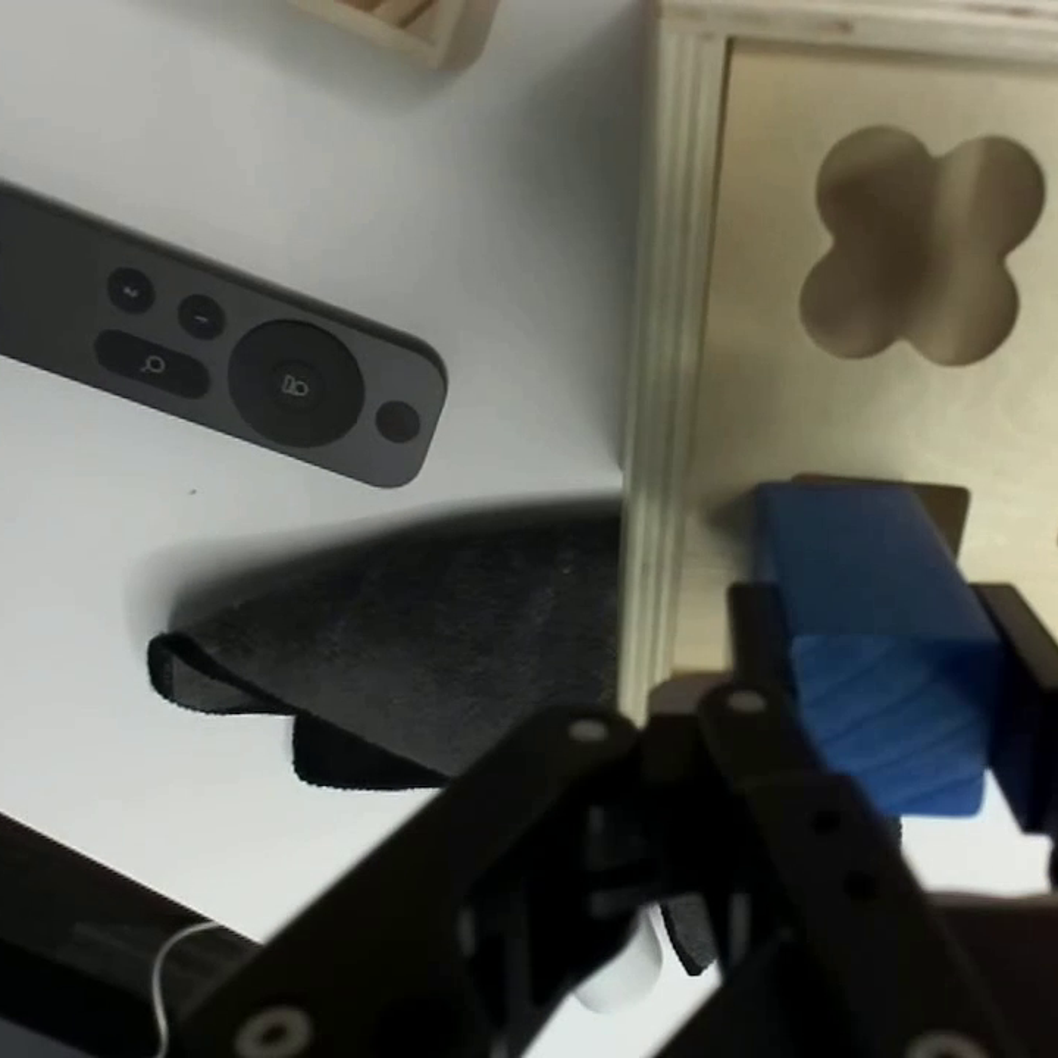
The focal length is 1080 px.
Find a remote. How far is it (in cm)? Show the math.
Pixel: (37, 278)
Edge pixels: (158, 410), (212, 262)
Apparent size = sqrt((212 - 158)^2 + (410 - 262)^2) = 158 px
Physical size: about 4.8 cm
Depth = focal length * physical size / apparent size = 1080 * 4.8 / 158 = 32.8 cm
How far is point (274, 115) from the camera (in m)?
0.290
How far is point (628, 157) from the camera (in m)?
0.297
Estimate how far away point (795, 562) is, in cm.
17.1
